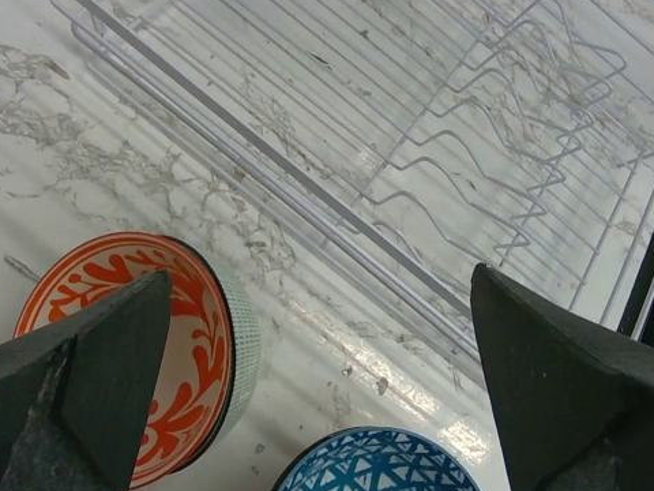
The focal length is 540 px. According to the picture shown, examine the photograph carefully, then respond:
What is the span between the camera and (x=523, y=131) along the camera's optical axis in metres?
0.448

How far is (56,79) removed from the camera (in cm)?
33.8

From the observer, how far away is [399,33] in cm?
43.7

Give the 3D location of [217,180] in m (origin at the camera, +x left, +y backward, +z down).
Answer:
(0.073, -0.353, -0.043)

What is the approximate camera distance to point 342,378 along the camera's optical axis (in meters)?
0.342

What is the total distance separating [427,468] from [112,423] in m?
0.213

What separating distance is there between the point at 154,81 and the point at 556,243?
0.327m

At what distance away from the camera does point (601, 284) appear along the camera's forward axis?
42.7cm

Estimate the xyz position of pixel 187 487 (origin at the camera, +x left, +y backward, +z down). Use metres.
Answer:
(0.077, -0.299, 0.132)

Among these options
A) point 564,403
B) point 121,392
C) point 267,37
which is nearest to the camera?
point 564,403

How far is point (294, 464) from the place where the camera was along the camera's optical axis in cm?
25.9

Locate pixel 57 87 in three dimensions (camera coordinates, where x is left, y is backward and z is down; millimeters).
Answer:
(174, -337, -102)

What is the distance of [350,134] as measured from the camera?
1.293 ft

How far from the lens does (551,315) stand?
0.351 ft

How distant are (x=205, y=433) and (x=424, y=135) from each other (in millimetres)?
277

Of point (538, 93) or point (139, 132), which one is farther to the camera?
point (538, 93)

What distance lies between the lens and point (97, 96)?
13.53 inches

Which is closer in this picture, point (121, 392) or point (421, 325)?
point (121, 392)

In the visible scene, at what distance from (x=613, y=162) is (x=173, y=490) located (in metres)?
0.434

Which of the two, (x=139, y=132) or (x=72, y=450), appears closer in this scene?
(x=72, y=450)

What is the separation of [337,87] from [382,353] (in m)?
0.199

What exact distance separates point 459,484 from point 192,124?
27.0cm

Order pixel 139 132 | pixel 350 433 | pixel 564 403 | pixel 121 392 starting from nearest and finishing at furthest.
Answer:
pixel 564 403 < pixel 121 392 < pixel 350 433 < pixel 139 132
